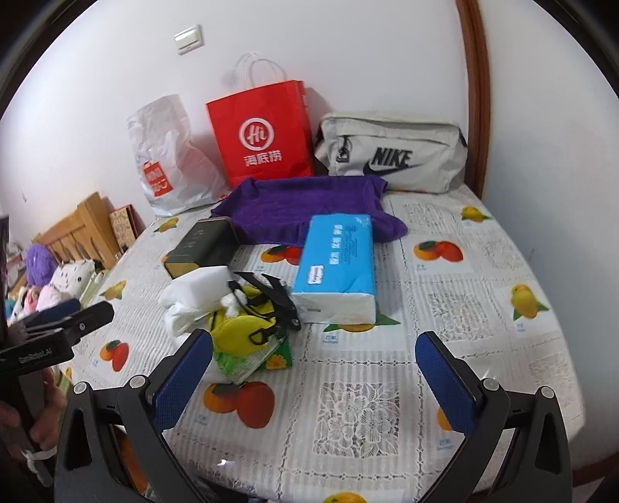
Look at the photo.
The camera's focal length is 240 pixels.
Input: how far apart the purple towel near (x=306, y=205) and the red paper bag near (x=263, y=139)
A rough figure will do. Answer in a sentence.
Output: The Euclidean distance from the purple towel near (x=306, y=205) to the red paper bag near (x=263, y=139) measures 21 centimetres.
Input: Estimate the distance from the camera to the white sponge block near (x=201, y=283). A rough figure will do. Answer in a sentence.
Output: The white sponge block near (x=201, y=283) is at a depth of 22 centimetres.
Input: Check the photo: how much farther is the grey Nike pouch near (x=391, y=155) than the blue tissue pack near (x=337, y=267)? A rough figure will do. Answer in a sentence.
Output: Taking the blue tissue pack near (x=337, y=267) as the reference, the grey Nike pouch near (x=391, y=155) is farther away by 20 centimetres.
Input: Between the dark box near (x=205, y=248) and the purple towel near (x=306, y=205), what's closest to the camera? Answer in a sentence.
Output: In this photo, of the dark box near (x=205, y=248) and the purple towel near (x=306, y=205), the one closer to the camera is the dark box.
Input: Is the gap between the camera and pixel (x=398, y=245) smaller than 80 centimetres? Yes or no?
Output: yes
